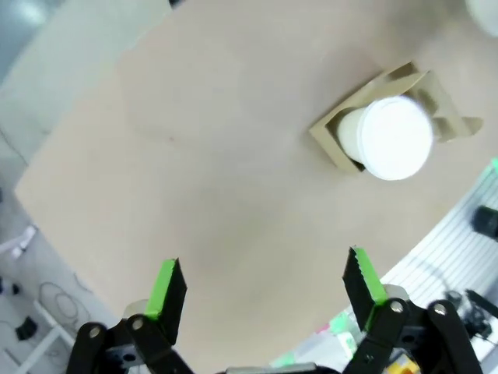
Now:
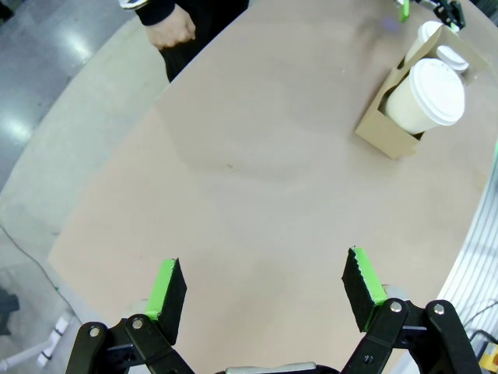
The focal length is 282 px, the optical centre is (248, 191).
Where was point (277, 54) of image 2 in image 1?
[253, 25]
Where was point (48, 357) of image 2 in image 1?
[23, 249]
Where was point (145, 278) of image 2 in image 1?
[88, 224]
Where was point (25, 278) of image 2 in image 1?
[10, 172]
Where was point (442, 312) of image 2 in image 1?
on the gripper
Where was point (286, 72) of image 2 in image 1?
[256, 49]
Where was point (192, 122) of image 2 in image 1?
[147, 88]
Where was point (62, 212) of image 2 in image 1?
[52, 112]
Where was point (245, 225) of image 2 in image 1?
[176, 198]
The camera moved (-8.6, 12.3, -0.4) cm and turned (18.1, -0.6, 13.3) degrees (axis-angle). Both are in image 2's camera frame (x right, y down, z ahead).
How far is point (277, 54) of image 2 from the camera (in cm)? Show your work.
Same point in image 1: (253, 25)
Lens distortion: too large to triangulate
Estimated depth ≈ 47.0 cm
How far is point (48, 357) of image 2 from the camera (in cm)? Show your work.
Same point in image 1: (23, 249)
Lens distortion: too large to triangulate
Estimated depth ≈ 121.5 cm
